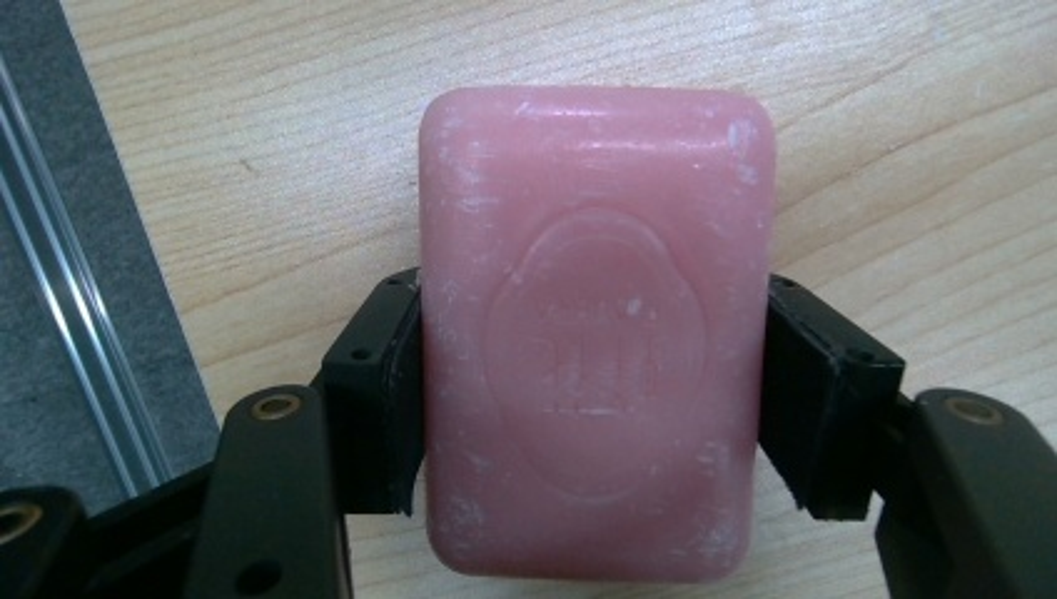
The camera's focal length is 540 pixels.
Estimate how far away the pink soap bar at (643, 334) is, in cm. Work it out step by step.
Actual size ≈ 4.7 cm
Opposite edges: (425, 334), (761, 334)
Size in the image = 761 - 425 = 336 px
Depth = focal length · actual size / size in the image = 540 · 4.7 / 336 = 7.6 cm
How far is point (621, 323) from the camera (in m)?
0.073
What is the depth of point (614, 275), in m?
0.071
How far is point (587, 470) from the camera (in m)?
0.076
